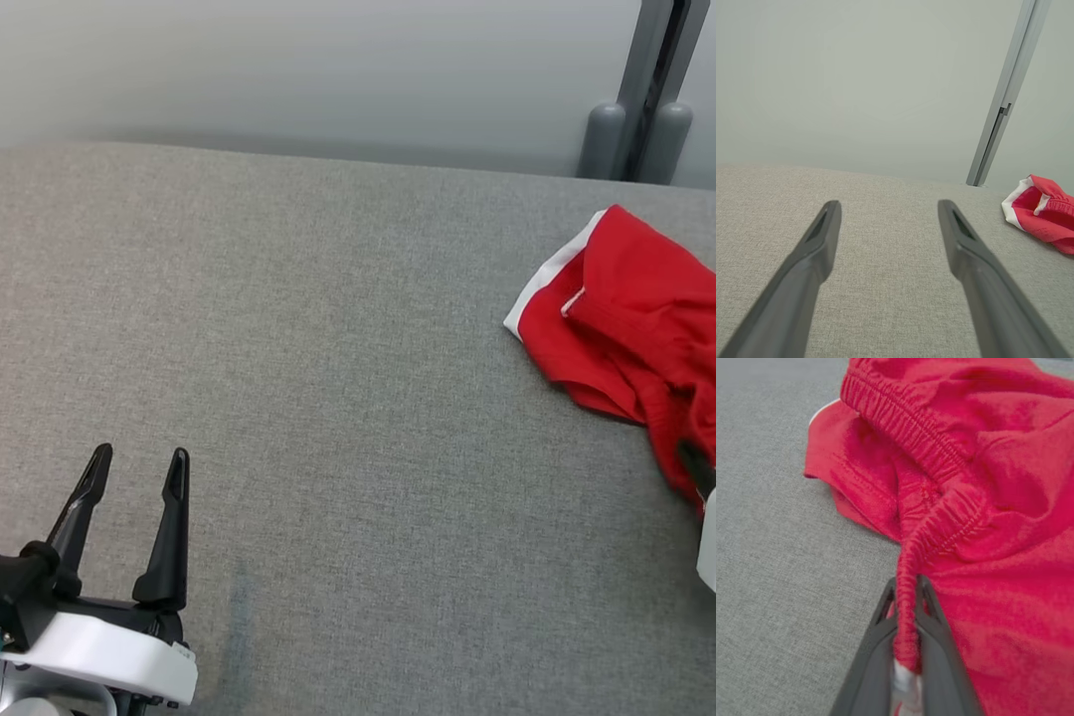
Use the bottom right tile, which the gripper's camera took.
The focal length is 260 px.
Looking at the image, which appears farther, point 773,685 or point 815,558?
point 815,558

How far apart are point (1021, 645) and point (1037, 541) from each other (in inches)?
1.76

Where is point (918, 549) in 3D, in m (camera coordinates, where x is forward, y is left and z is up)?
(0.118, -0.011, -0.006)

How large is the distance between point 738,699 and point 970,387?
0.189m

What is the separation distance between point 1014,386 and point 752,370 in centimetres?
29.8

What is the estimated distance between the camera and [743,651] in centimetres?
13.5

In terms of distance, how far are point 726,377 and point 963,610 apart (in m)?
0.352

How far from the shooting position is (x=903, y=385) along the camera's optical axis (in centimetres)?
13.1

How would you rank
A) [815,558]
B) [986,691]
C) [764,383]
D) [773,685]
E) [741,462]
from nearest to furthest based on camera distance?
1. [986,691]
2. [773,685]
3. [815,558]
4. [741,462]
5. [764,383]

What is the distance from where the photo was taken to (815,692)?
0.120 m

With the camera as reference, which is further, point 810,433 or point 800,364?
point 800,364

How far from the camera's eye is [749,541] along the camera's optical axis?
16.5 cm

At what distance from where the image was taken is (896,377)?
0.452 ft

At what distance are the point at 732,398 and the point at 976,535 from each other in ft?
0.912

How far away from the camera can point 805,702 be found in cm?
11.9

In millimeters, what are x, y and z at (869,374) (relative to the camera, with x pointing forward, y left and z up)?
(133, 13, 81)

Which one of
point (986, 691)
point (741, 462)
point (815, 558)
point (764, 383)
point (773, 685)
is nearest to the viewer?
point (986, 691)

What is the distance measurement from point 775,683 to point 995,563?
116mm

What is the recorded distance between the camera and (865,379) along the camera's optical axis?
133 millimetres

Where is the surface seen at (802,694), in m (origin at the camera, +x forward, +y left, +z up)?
(0.120, 0.042, -0.072)

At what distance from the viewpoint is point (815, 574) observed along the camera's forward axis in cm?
14.6

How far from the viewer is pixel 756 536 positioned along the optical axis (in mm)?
166

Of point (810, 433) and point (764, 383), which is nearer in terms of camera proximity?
point (810, 433)
